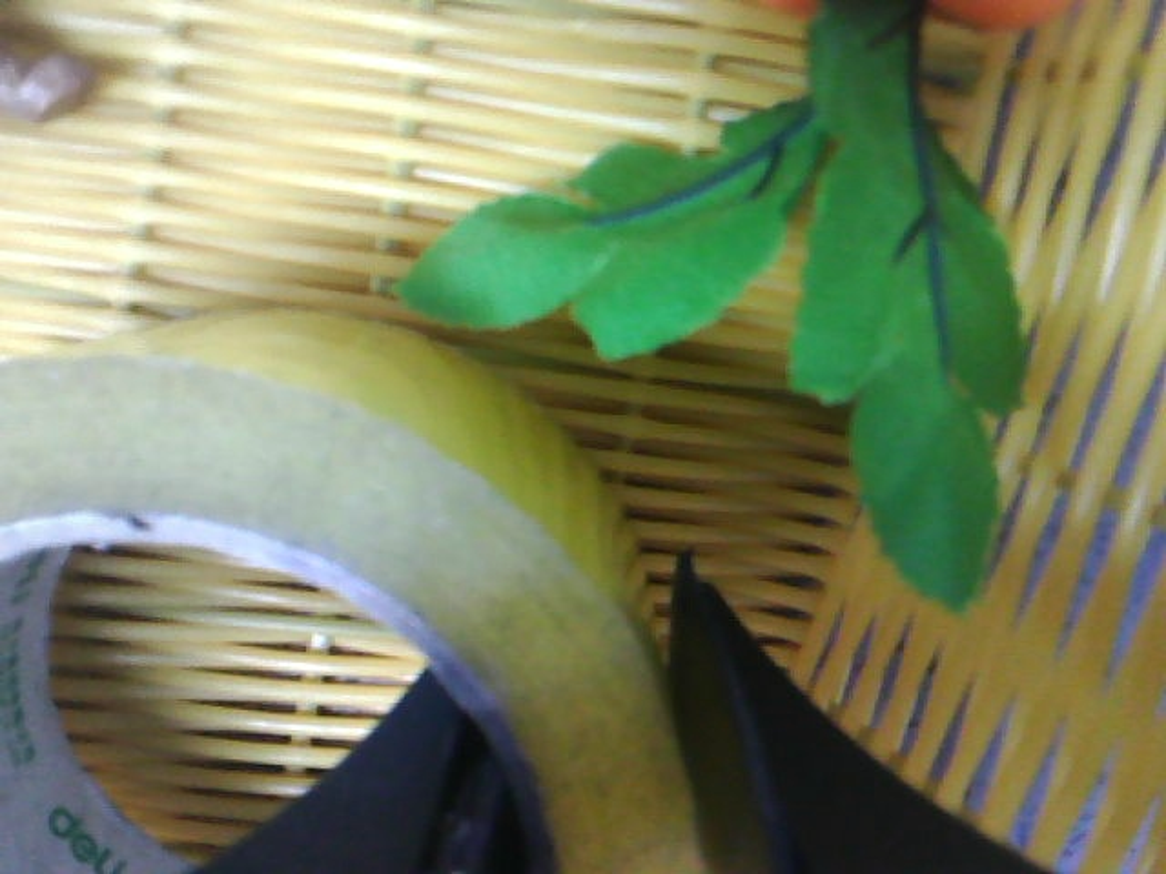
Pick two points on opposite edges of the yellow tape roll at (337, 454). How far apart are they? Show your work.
Physical size ≈ 6.7 cm
Edges: (46, 357), (664, 701)
Size in the image = √((664 - 46)² + (701 - 357)²) = 707 px
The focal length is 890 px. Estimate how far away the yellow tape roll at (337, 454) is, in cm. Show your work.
Distance from the camera = focal length × physical size / size in the image = 890 × 6.7 / 707 = 8.4 cm
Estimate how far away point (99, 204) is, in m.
0.13
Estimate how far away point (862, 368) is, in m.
0.10
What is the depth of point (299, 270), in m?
0.13
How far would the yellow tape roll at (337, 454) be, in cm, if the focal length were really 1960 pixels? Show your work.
Distance from the camera = focal length × physical size / size in the image = 1960 × 6.7 / 707 = 18.6 cm
